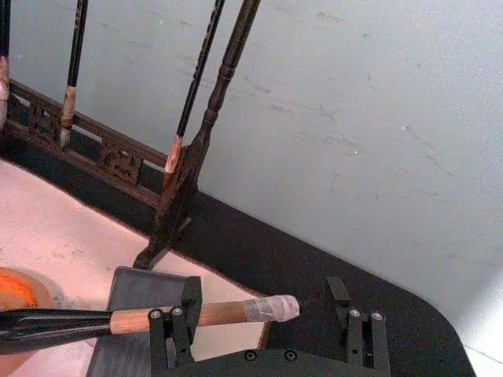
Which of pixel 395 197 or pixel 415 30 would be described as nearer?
pixel 415 30

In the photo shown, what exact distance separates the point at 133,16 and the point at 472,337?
0.679 metres

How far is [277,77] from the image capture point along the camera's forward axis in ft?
1.330

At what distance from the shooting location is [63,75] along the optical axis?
0.494m

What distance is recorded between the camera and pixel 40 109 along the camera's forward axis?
324 millimetres

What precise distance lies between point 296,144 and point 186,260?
21.4 centimetres

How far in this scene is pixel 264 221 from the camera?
0.486 m

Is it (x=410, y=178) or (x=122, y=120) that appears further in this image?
(x=122, y=120)

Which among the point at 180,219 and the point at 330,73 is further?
the point at 330,73

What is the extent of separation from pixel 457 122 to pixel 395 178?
95mm

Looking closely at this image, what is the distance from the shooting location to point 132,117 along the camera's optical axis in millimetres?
487

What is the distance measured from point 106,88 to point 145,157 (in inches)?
9.67

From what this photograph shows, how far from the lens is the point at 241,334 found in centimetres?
28.4

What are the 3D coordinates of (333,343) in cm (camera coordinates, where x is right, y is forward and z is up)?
(8.7, 31.7, -16.0)

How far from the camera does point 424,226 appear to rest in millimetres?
420

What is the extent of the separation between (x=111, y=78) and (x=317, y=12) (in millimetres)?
316

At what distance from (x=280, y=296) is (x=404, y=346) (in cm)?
24.9

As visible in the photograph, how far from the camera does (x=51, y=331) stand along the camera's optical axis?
15.7 centimetres

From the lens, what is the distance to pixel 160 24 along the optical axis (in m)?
0.423

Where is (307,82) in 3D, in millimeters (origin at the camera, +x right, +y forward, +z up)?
(75, 398, 137)

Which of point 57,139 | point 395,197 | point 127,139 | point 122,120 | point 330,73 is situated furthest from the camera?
point 122,120

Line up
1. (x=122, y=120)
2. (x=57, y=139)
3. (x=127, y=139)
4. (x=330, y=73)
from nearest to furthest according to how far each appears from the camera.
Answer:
(x=127, y=139), (x=57, y=139), (x=330, y=73), (x=122, y=120)

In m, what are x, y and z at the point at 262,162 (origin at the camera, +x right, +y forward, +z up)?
(0.018, 0.453, 0.039)
